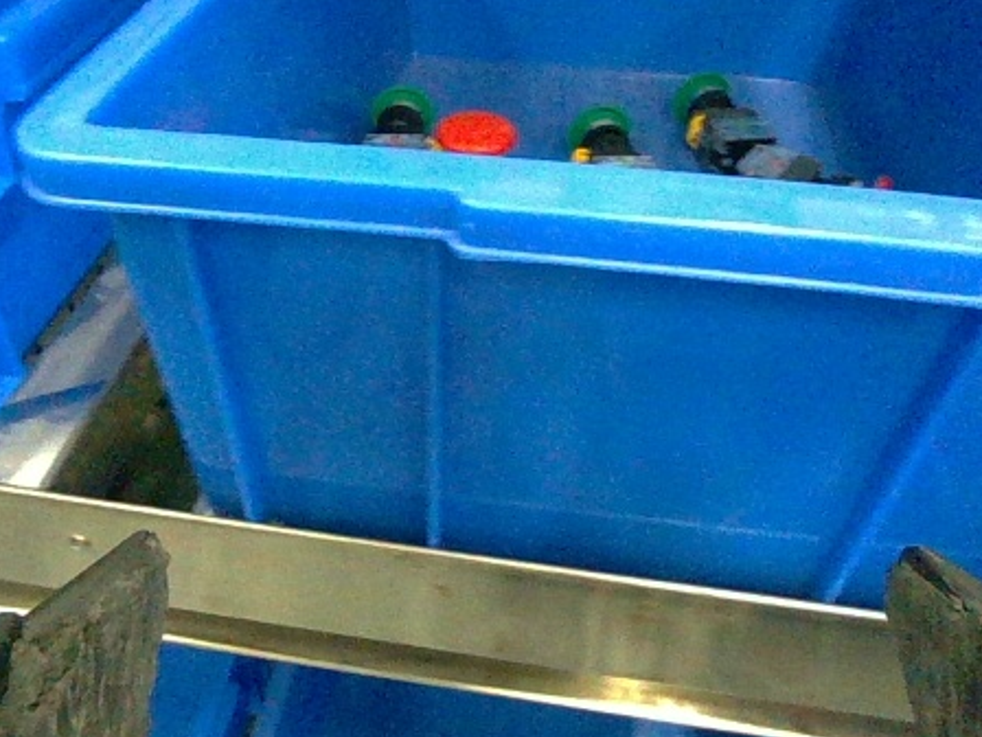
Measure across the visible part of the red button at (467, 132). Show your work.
True size ≈ 4.9 cm
Edge pixels: (435, 132), (516, 132)
Apparent size = 516 - 435 = 81 px
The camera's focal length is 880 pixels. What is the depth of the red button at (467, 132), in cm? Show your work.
Distance from the camera = focal length · true size / apparent size = 880 · 4.9 / 81 = 53.2 cm
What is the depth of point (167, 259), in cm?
23.2
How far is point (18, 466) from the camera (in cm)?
33.7
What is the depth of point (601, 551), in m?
0.298
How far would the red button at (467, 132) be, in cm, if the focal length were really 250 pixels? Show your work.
Distance from the camera = focal length · true size / apparent size = 250 · 4.9 / 81 = 15.1 cm
